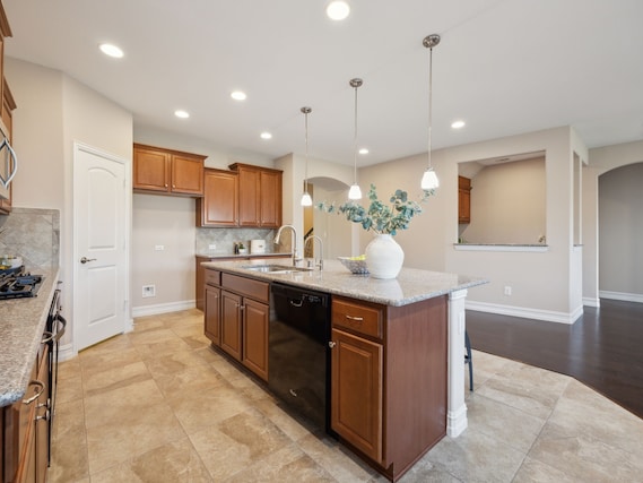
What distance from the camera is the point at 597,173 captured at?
4.92 m

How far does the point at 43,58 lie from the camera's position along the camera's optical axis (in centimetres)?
263

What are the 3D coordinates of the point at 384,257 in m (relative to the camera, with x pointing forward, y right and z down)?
(1.96, 0.41, 0.10)

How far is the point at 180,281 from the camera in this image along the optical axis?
4.68 metres

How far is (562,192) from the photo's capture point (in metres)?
3.98

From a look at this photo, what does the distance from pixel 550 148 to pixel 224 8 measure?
4.31m

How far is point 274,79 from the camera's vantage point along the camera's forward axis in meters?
2.96

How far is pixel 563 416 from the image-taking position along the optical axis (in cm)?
195

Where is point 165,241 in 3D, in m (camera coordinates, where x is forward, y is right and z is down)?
(4.53, -2.33, 0.00)

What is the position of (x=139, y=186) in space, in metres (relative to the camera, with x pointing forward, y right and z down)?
(3.96, -2.38, -0.72)

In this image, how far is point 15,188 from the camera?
2.66 m

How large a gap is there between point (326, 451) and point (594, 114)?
4.66 meters

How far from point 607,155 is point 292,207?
5.19m

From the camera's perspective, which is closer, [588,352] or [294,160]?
[588,352]

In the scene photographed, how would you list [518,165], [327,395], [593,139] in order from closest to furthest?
[327,395], [593,139], [518,165]

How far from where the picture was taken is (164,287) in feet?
14.9

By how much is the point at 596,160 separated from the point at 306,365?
19.4 feet

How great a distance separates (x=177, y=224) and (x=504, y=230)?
19.6 ft

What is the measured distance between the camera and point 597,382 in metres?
2.40

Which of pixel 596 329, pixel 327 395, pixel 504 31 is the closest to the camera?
pixel 327 395

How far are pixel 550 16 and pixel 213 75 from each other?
2737 mm

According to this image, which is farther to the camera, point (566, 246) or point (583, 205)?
point (583, 205)

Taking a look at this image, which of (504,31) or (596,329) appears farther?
(596,329)
